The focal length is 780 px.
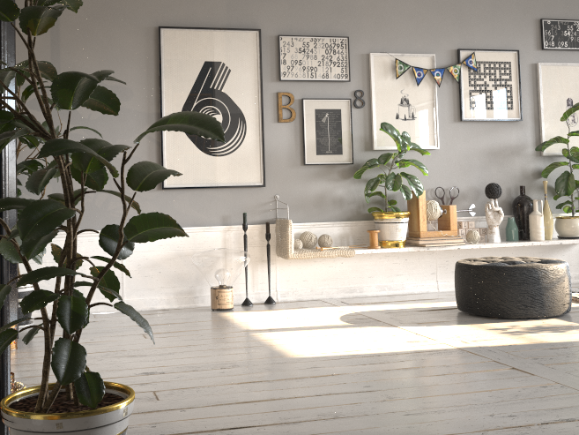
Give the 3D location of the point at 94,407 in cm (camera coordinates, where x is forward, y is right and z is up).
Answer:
(202, -50, -49)

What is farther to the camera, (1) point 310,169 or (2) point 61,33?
(1) point 310,169

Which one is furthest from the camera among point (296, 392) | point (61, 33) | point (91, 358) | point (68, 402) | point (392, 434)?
point (61, 33)

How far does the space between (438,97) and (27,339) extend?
4960mm

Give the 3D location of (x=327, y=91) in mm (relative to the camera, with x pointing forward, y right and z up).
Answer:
(6227, 304, 1011)

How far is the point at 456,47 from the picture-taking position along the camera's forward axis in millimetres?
6583

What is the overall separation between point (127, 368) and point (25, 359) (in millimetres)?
639

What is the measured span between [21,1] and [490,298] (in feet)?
12.6

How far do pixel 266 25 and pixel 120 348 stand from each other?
9.57ft

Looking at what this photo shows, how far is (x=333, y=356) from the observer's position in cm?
405

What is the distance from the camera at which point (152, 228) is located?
205 centimetres

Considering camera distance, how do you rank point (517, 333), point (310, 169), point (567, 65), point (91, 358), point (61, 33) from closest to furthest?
point (91, 358) < point (517, 333) < point (61, 33) < point (310, 169) < point (567, 65)

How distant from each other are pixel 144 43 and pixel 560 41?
11.9 feet

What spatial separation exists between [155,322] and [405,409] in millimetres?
2508

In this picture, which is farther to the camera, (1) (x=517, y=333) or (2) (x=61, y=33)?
(2) (x=61, y=33)

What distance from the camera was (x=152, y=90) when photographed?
19.0ft

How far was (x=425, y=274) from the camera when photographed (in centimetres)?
652

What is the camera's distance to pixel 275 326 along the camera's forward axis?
16.4ft

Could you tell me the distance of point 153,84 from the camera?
5786 millimetres

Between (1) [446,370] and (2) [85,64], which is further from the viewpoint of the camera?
(2) [85,64]

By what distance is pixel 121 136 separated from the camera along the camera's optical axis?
18.8ft

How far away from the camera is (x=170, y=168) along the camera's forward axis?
5.81 metres

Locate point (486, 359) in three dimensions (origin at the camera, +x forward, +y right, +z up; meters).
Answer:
(3.94, 0.95, -0.68)
